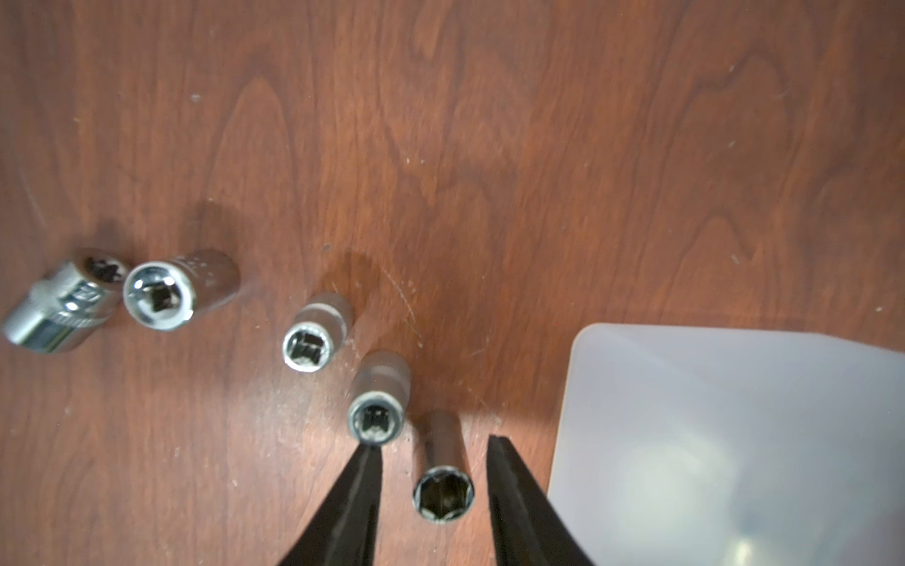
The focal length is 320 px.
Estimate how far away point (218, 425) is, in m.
0.10
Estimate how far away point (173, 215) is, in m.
0.09
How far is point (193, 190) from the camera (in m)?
0.09
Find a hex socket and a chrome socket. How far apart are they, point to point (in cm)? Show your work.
Hex socket: at (382, 386), depth ≈ 8.9 cm
Chrome socket: at (322, 325), depth ≈ 8.5 cm
Gap in the image plane ≈ 2.2 cm
Depth gap = 8.9 - 8.5 = 0.4 cm
Straight-line distance = sqrt(gap in the image plane^2 + depth gap^2) = sqrt(2.2^2 + 0.4^2) = 2.2 cm
